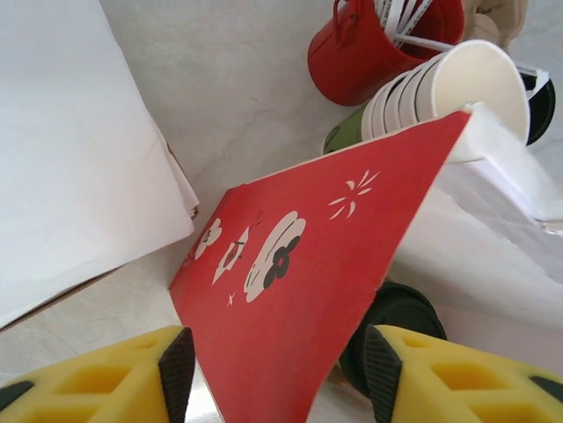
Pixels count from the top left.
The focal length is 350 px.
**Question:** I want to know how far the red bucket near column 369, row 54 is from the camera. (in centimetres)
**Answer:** 28.8 centimetres

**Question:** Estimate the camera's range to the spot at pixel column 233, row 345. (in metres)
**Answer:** 0.122 metres

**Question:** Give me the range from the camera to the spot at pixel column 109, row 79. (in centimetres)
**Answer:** 24.4 centimetres

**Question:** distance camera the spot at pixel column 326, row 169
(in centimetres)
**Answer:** 14.9 centimetres

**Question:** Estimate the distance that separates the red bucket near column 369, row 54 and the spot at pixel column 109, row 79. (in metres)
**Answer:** 0.206 metres

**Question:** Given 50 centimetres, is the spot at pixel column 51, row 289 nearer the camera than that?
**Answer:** yes

